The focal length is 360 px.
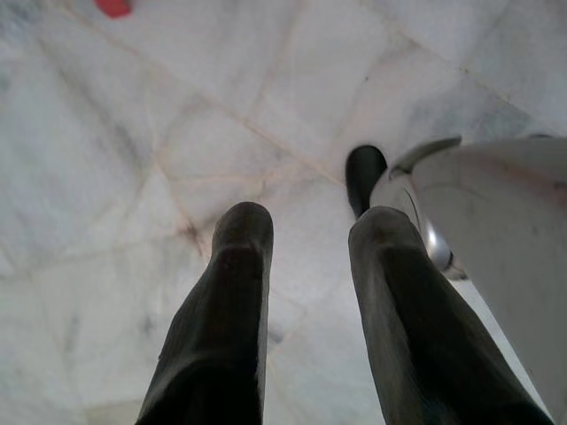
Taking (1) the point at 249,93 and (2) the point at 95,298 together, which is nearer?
(1) the point at 249,93

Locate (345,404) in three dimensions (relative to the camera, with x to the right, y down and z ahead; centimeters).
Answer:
(11.0, 36.3, 68.8)

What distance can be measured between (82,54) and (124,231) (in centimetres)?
32.0

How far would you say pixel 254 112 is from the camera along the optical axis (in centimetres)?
60.5

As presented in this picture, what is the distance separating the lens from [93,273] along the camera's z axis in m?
0.698

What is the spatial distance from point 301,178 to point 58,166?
45.6cm

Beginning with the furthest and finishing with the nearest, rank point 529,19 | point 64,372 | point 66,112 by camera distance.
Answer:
1. point 64,372
2. point 66,112
3. point 529,19

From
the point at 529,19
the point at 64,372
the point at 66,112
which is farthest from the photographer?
the point at 64,372

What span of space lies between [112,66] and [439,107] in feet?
1.830

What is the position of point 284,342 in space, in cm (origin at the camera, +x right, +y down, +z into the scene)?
(-0.6, 24.0, 67.8)

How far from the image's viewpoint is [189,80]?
606mm

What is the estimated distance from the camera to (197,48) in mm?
596

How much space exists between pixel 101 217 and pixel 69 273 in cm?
13.9

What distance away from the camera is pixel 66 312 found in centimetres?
72.5

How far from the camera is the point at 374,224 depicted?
89 mm

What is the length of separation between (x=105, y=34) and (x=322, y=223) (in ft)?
1.623

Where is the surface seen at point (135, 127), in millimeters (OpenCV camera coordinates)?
(-271, -155, 632)

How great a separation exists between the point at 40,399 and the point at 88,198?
49.1cm

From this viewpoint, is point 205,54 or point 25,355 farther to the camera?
point 25,355

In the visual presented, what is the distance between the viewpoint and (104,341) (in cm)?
73.0

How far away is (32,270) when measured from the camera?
0.712m

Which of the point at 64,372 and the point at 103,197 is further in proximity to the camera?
the point at 64,372

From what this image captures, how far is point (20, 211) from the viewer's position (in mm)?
688
